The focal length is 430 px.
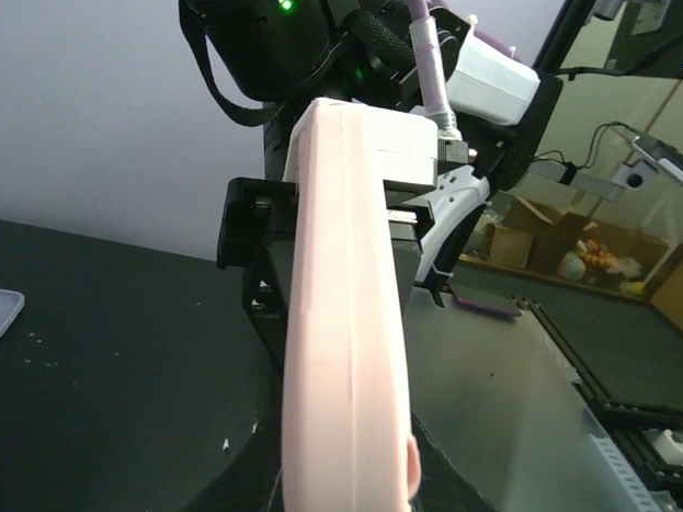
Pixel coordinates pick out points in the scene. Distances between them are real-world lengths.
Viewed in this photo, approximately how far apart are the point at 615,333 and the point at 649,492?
232.6cm

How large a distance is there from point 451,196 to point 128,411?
0.406 meters

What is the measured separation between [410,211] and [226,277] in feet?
1.737

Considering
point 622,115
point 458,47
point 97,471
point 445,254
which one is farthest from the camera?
point 622,115

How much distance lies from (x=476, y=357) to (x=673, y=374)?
2327mm

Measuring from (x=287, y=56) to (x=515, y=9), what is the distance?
0.578 m

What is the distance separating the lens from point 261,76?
0.200 m

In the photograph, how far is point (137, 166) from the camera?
2.246 feet

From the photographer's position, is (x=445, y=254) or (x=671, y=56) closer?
(x=671, y=56)

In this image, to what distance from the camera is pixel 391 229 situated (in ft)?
0.655

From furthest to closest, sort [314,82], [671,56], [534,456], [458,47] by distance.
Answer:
[534,456], [671,56], [458,47], [314,82]

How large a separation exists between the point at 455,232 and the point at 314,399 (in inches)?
28.80

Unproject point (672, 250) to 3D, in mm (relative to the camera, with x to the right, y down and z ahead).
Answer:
(2302, -39, 2973)

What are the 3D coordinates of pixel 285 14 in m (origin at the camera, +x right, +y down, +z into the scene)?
(-0.024, -0.103, 0.183)

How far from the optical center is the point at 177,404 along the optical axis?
47.2 centimetres

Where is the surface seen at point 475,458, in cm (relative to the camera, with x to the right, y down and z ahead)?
(2.0, 3.0, 6.4)

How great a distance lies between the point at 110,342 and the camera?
0.511 meters

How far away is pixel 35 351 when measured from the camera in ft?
1.539

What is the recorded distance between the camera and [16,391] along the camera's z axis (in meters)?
0.424

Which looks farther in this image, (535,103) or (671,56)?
(671,56)

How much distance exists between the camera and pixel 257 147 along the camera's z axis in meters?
0.695

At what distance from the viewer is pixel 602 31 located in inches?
30.40

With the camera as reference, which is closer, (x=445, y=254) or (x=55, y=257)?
(x=55, y=257)
